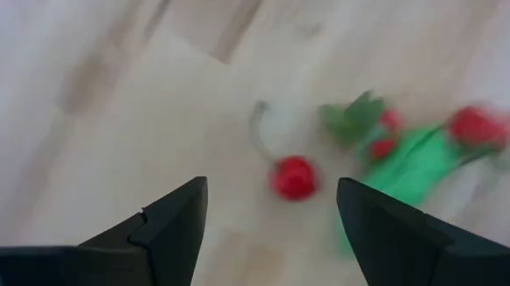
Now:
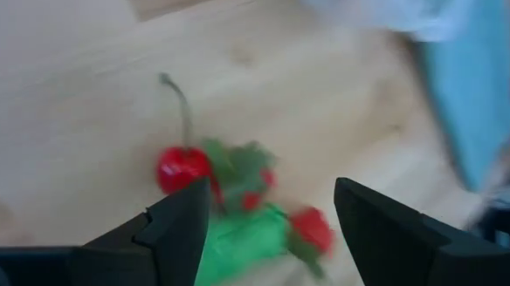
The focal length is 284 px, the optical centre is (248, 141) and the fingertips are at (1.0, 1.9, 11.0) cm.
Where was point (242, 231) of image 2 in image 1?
[405, 163]
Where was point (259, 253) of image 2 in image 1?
[432, 177]
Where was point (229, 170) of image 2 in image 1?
[350, 129]
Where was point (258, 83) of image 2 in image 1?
[336, 40]
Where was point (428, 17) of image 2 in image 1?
out of view
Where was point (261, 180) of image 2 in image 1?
[384, 124]
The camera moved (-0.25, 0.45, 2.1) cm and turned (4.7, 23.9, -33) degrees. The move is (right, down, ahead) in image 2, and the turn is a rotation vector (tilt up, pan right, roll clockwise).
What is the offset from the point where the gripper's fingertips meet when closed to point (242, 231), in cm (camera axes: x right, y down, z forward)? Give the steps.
In image 1: (405, 163)
Lens distortion: small
With the camera's turn undone = (405, 163) rotated by (-4.7, -23.9, 33) degrees = (241, 225)
Disparity in y = 225 - 231 = -6 px, too small to triangulate
Estimated depth ≈ 14.4 cm
Right of the camera = (x - centre x) × depth / focal length = (242 - 248) × 14.4 / 284 = -0.3 cm
Down from the camera = (y - centre y) × depth / focal length = (231 - 141) × 14.4 / 284 = 4.6 cm
Offset = (right, down, depth) - fingertips = (-0.3, 4.6, 14.4) - (1.0, 1.9, 11.0) = (-1.3, 2.7, 3.4) cm
If I closed now, would that point be between the fingertips? no
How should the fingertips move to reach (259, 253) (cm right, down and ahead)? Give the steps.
In image 1: (432, 177)
Lens distortion: small
With the camera's turn undone = (432, 177) rotated by (-4.7, -23.9, 33) degrees = (253, 247)
Disparity in x = 253 - 259 = -6 px, too small to triangulate
Estimated depth ≈ 14.9 cm
Right of the camera = (x - centre x) × depth / focal length = (259 - 248) × 14.9 / 284 = 0.6 cm
Down from the camera = (y - centre y) × depth / focal length = (253 - 141) × 14.9 / 284 = 5.9 cm
Offset = (right, down, depth) - fingertips = (0.6, 5.9, 14.9) - (1.0, 1.9, 11.0) = (-0.4, 4.0, 3.9) cm
If I closed now, would that point be between the fingertips? no
